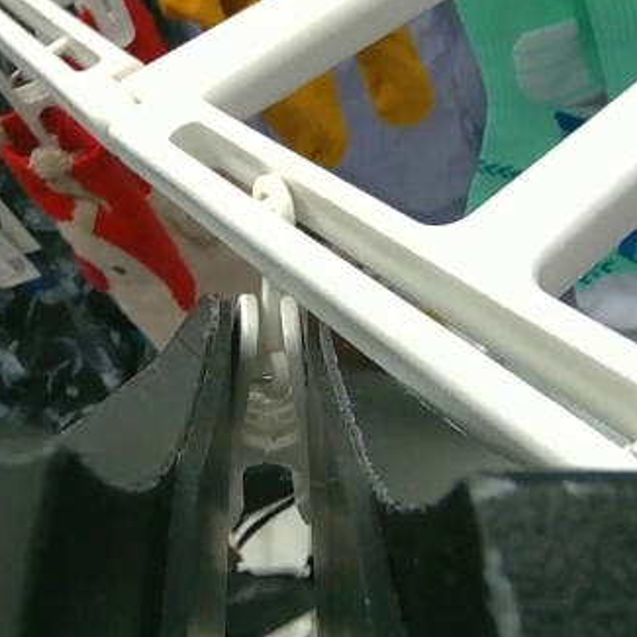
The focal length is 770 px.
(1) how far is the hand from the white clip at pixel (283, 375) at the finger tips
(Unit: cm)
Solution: 2.3
